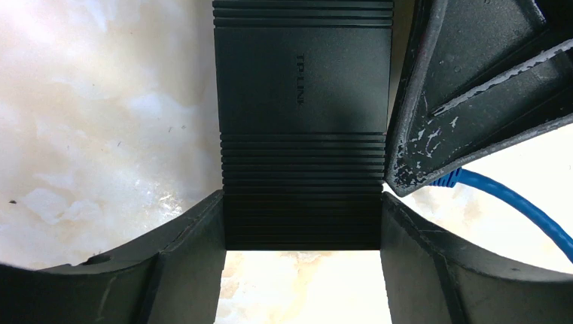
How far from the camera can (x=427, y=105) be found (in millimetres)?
115

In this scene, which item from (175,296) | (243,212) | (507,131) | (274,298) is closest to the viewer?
(175,296)

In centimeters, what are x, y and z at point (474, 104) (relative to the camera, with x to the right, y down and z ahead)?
(6.6, -2.0, 11.1)

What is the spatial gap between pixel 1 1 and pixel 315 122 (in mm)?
129

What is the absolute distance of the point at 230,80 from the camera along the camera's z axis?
123 mm

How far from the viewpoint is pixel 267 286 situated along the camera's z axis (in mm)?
176

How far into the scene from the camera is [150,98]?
144 mm

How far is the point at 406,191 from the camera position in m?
0.134

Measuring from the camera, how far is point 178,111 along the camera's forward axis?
0.147 m

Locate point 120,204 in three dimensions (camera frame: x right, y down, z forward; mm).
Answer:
(-77, 20, 154)

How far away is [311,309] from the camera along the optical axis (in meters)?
0.184

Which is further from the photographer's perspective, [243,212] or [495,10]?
[243,212]

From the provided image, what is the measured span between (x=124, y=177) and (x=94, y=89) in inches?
1.56

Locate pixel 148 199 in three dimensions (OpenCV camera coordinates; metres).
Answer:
(-0.064, 0.018, 0.155)

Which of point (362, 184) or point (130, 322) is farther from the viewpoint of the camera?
point (362, 184)

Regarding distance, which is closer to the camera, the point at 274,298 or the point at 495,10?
the point at 495,10

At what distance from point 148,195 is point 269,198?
0.062 metres

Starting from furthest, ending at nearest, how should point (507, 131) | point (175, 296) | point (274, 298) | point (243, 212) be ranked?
point (274, 298)
point (243, 212)
point (507, 131)
point (175, 296)

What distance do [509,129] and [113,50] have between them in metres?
0.157

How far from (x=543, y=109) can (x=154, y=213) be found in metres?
0.163

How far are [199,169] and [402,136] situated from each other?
0.092 meters

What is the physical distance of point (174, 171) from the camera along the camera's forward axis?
15.3 cm

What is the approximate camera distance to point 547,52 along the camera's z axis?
95 millimetres
